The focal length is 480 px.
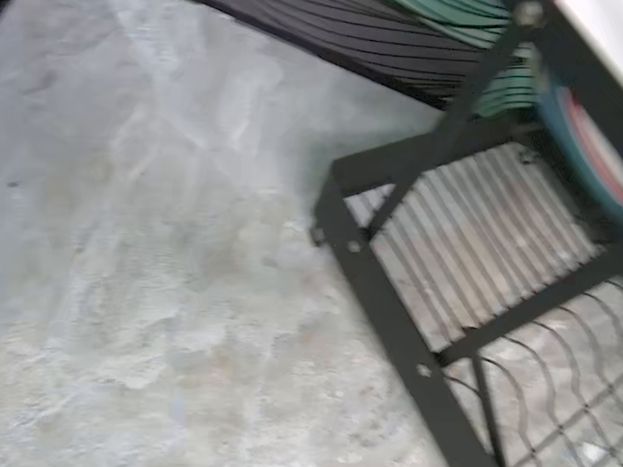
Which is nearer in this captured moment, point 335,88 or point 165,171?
point 165,171

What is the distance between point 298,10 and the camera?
53.4cm

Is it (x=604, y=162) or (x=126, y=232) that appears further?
(x=126, y=232)

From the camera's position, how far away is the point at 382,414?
0.345m

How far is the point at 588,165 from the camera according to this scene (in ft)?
0.671

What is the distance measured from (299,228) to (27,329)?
0.200 meters

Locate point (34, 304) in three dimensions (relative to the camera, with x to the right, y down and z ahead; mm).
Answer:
(-175, 45, 327)

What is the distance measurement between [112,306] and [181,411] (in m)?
0.082

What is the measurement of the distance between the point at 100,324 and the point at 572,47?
30.3 cm

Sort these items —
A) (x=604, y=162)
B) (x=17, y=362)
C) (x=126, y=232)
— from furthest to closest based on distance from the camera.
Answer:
(x=126, y=232) → (x=17, y=362) → (x=604, y=162)

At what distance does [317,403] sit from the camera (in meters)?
0.338

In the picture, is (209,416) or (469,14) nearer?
(209,416)

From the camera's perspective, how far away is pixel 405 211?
43.7 cm

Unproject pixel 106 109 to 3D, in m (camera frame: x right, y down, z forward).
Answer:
(-0.160, -0.088, 0.420)

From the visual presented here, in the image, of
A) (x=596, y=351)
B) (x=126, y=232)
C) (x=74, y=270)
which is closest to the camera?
(x=74, y=270)

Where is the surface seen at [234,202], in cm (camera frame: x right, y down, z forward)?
(-6.0, -2.0, 40.5)

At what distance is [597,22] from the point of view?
0.617ft

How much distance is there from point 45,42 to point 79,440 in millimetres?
303

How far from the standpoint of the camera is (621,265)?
0.603 feet

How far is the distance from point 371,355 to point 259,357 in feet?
0.285

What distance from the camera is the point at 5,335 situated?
1.029ft

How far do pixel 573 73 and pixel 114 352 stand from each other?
11.66 inches

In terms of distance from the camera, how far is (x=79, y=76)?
430mm
